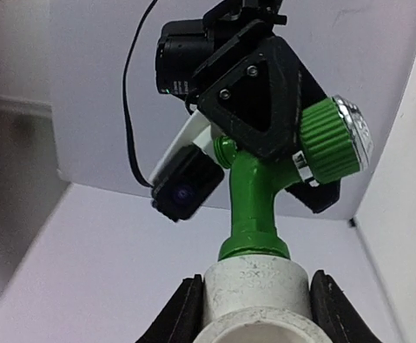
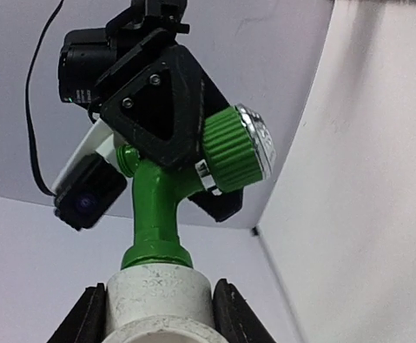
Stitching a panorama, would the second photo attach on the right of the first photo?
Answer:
yes
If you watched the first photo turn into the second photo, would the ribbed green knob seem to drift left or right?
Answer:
left
